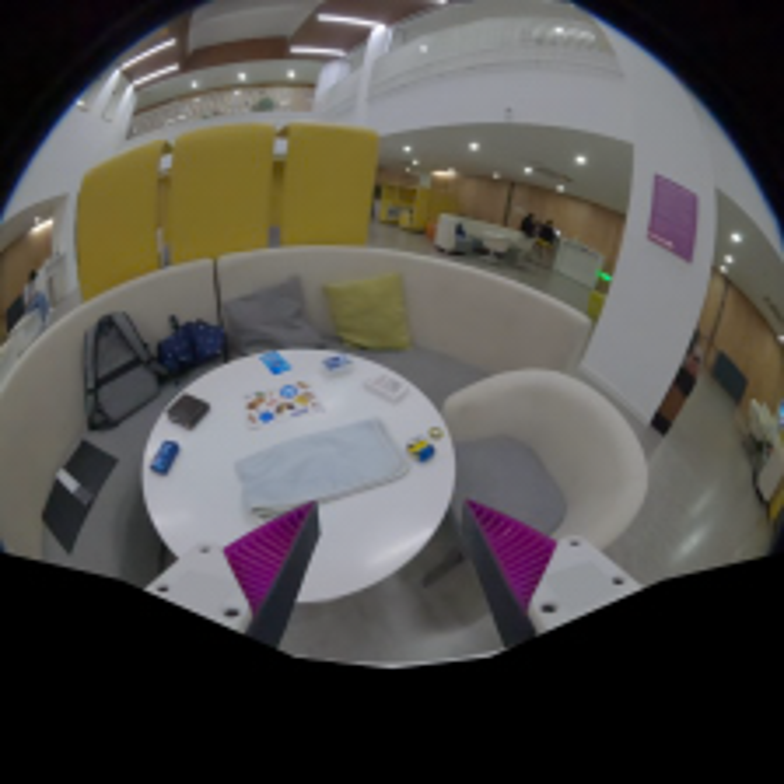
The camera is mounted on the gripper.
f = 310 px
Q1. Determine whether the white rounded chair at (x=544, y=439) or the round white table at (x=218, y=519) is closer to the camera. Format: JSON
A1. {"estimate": "round white table"}

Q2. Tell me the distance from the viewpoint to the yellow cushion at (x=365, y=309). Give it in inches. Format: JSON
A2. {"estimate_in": 59.5}

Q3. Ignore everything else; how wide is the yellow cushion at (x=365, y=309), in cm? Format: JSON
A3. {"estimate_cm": 36.3}

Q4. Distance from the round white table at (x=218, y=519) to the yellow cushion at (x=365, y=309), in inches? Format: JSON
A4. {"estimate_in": 48.3}

